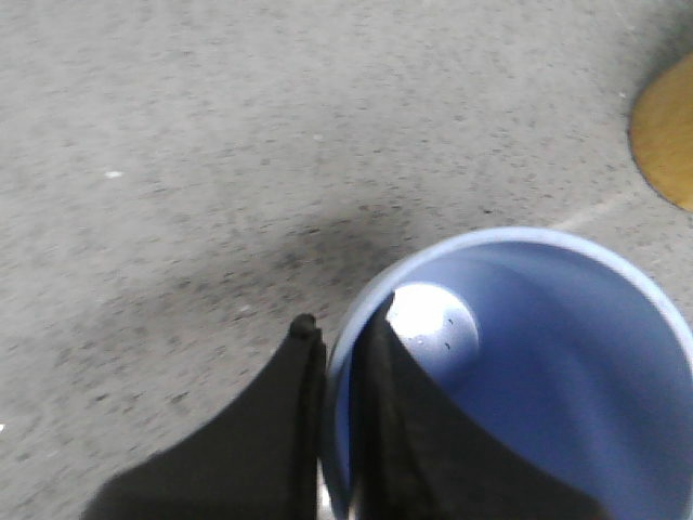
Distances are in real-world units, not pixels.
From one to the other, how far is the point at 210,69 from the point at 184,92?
0.02 m

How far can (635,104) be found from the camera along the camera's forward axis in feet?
0.91

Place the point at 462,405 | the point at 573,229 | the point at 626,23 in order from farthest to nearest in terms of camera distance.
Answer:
1. the point at 626,23
2. the point at 573,229
3. the point at 462,405

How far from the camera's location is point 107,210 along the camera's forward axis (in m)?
0.25

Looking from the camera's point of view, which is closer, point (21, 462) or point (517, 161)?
point (21, 462)

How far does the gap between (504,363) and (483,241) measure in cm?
7.1

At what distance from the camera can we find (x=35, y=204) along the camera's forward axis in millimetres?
245

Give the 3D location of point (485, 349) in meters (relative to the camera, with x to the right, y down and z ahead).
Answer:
(0.048, 0.039, 0.185)

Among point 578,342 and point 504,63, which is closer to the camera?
point 578,342

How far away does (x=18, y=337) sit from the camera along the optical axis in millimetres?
233

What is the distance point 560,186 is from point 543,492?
0.742 feet

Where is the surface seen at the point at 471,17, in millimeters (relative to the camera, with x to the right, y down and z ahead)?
(66, -116, 283)

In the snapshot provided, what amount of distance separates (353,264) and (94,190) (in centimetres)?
12.5

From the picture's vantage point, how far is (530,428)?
158mm

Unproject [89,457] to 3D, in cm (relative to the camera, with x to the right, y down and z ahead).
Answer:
(-10.8, 9.3, 22.5)

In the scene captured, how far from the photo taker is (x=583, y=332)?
0.475 ft

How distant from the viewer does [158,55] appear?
10.44 inches

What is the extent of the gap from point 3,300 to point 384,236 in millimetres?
172

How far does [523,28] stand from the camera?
11.18 inches

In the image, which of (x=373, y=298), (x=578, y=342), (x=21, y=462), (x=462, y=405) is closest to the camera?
(x=373, y=298)

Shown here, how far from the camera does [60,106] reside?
256mm

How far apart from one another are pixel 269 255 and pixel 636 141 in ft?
0.63

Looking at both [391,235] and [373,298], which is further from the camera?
[391,235]
